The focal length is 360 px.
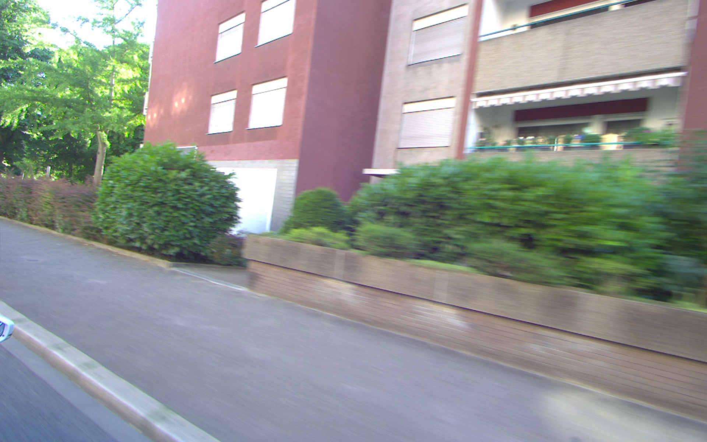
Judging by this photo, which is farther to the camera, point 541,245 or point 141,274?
point 141,274

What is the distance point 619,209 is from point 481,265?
1.50 m

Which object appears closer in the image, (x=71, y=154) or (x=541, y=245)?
(x=541, y=245)

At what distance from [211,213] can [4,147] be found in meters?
37.0

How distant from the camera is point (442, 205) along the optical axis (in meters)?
4.78

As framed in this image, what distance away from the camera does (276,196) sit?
1132 centimetres

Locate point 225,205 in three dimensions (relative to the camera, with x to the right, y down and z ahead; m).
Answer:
(-3.01, -0.56, 8.43)

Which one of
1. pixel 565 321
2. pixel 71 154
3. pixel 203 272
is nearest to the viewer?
pixel 565 321

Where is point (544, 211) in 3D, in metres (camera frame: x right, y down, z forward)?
(2.16, -0.21, 4.15)

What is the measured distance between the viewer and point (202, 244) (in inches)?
319

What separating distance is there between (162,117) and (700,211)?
19.8 meters

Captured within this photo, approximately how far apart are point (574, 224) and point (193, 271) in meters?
6.75

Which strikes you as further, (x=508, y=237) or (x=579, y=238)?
(x=508, y=237)

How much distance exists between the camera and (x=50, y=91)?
2001cm

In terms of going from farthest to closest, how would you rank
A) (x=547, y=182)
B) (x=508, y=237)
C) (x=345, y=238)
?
1. (x=345, y=238)
2. (x=508, y=237)
3. (x=547, y=182)

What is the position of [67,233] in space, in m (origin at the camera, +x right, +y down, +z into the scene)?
(-7.93, 0.06, 10.03)

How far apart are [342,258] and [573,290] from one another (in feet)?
9.42

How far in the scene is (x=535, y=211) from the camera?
4.15m

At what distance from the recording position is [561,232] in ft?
13.4

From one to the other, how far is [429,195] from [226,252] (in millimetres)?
5384

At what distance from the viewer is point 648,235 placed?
152 inches

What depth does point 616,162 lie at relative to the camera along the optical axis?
7.05 meters

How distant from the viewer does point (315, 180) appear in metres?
11.3
